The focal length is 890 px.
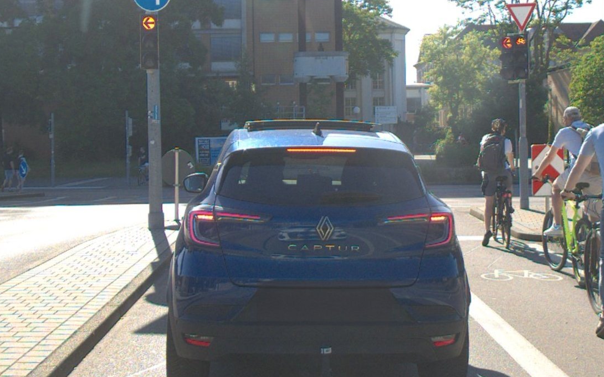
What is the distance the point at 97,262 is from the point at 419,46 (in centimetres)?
7086

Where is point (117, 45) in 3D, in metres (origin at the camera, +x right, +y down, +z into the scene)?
(-10.96, -8.10, 52.90)

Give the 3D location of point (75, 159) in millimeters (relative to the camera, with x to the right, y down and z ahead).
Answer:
(-14658, -1804, 58006)

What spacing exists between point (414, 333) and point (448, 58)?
76.3 m

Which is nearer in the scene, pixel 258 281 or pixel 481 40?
pixel 258 281

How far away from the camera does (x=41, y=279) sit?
8949 mm

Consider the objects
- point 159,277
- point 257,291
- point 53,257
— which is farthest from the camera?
point 53,257

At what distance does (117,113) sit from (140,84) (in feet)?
7.13

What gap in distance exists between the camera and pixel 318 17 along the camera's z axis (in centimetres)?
7908

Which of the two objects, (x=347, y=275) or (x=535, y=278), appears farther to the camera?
(x=535, y=278)

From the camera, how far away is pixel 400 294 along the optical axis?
489cm

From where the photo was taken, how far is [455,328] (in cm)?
496

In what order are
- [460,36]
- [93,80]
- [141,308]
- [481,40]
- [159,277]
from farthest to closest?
[481,40] > [460,36] > [93,80] > [159,277] > [141,308]

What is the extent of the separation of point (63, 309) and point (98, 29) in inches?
1775

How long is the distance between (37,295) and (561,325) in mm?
4524

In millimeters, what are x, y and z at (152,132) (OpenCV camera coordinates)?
(-8877, -3195, 53004)

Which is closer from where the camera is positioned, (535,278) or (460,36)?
(535,278)

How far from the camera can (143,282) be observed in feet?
28.7

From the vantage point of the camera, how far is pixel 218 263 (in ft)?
15.9

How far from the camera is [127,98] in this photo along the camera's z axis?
2031 inches

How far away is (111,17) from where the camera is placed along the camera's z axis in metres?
50.2

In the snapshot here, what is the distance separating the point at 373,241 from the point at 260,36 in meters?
75.4

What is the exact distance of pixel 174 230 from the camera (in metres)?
13.7
